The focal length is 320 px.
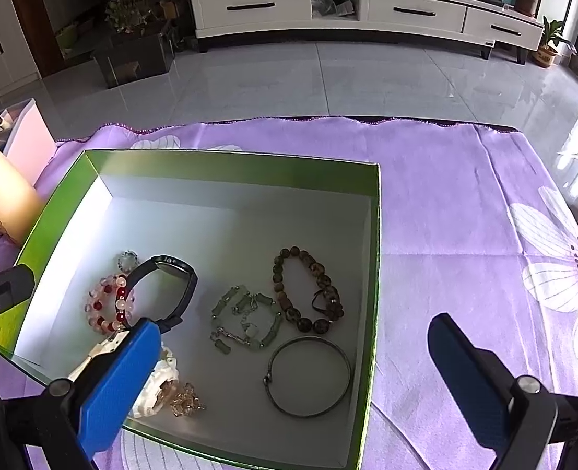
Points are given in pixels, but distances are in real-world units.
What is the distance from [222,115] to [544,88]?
1.820m

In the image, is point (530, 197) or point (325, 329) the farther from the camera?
point (530, 197)

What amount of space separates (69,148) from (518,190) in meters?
0.605

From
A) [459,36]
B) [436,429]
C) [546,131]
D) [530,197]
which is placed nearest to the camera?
[436,429]

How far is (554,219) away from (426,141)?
18.4 centimetres

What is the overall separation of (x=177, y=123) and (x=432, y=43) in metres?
1.435

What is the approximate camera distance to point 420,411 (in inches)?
7.51

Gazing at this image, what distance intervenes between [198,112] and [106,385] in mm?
1251

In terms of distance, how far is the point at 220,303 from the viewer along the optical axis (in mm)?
237

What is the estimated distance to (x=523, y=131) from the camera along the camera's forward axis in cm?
105.9

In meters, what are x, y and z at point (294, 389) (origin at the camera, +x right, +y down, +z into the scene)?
(0.003, 0.107, 0.206)

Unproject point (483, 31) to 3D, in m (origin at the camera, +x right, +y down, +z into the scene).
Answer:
(1.082, -1.131, 1.283)

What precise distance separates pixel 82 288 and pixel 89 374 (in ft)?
0.768

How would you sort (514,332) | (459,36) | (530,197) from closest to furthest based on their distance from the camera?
(514,332)
(530,197)
(459,36)

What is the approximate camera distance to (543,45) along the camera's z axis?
4.393ft

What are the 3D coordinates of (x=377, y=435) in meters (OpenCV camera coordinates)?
(0.060, 0.139, 0.185)

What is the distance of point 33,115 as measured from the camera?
32.2cm

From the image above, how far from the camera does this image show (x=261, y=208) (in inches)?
11.30

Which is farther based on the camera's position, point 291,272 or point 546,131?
point 546,131

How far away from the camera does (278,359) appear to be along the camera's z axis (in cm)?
21.9

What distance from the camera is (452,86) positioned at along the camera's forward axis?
1.229 meters

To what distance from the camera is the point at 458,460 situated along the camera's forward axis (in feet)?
0.538
